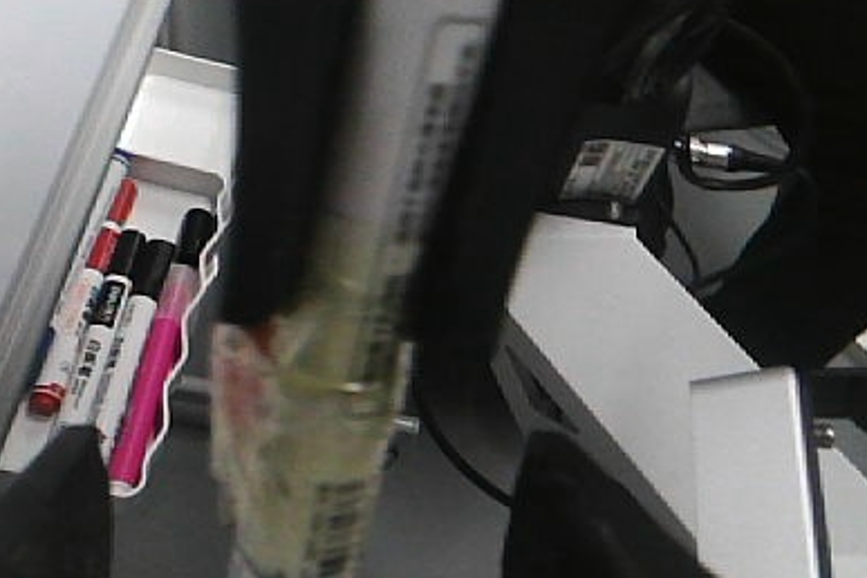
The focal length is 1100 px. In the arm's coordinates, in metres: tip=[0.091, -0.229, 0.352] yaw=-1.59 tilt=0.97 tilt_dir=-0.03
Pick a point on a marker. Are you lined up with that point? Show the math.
Marker: pixel (350, 442)
Where the gripper would land if lowered vertically: (313, 507)
Offset right in the picture ≈ 0.003 m
Offset up in the picture ≈ 0.002 m
Picture right, in the arm's axes = (cos(yaw), sin(yaw)) = (cos(-1.59), sin(-1.59)) = (-0.019, -1.000)
Picture up, in the arm's axes = (-sin(yaw), cos(yaw)) = (1.000, -0.019)
Move = offset right × picture right + offset up × picture up = 0.003 × (-0.019, -1.000) + 0.002 × (1.000, -0.019) = (0.002, -0.003) m
Goal = tip + move = (0.091, -0.229) + (0.002, -0.003) = (0.093, -0.232) m
Length of the move = √(0.002² + (-0.003)²) = 0.004 m
Lined up (within 0.02 m)? 0.004 < 0.02, so yes
